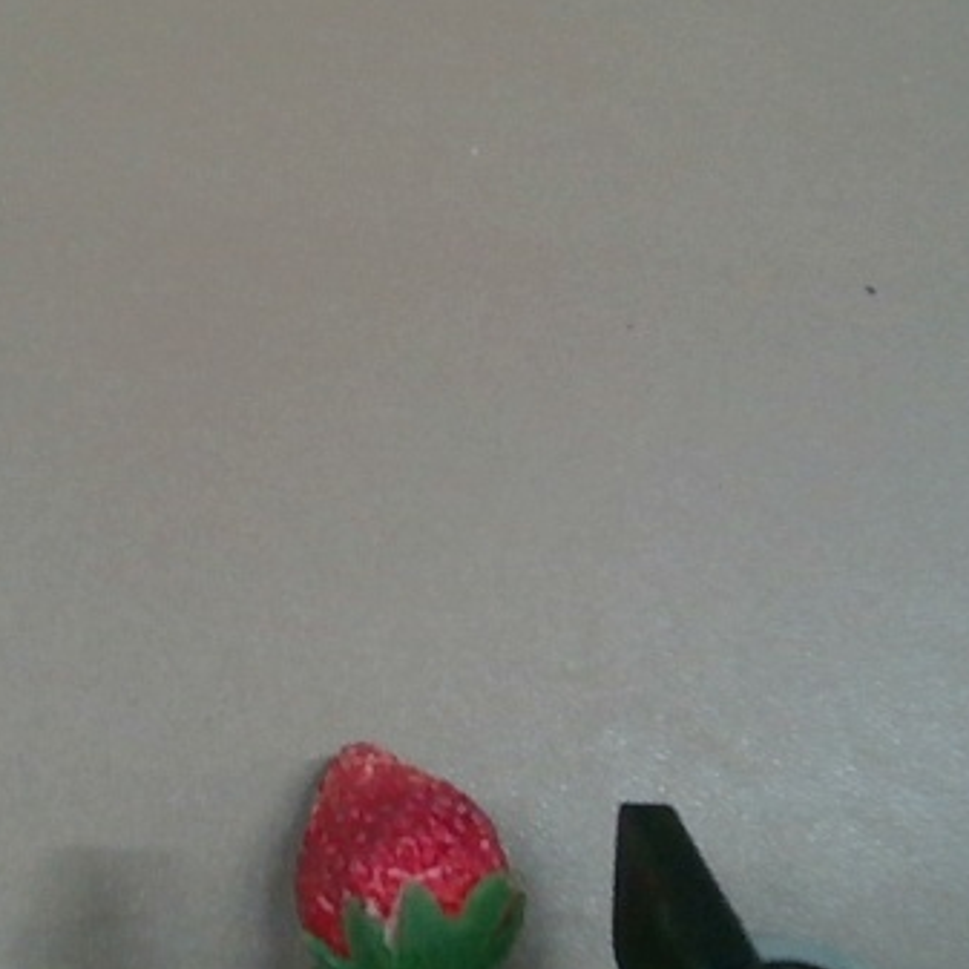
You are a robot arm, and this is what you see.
Give me the side offset to the red strawberry near (403, 889), measured from the fingertips. (in inches) Answer in JSON. Use signs: + is left.
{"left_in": -0.6}
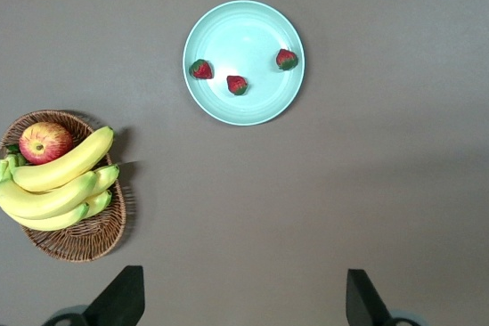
Give me the side offset to the red strawberry near (238, 85), measured from the fingertips. (in inches) Answer in JSON. Use signs: + is left.
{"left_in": 1.5}
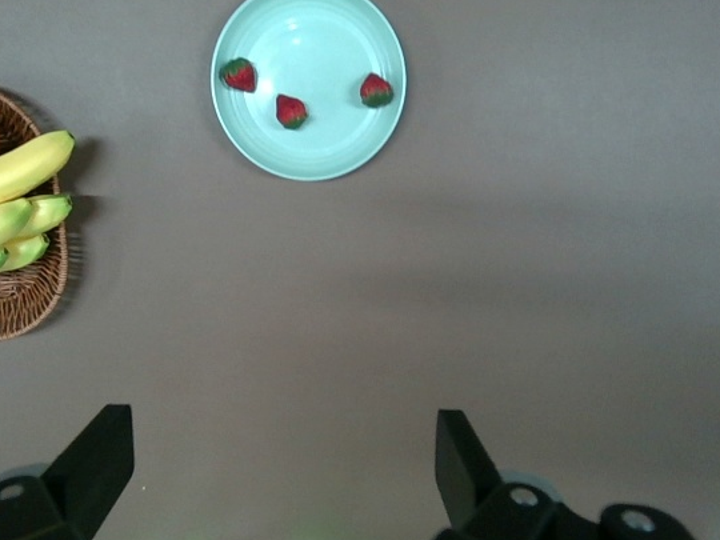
Give me the side offset to the red strawberry near (238, 74), measured from the fingertips. (in inches) Answer in JSON. Count left as positive.
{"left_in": 2.8}
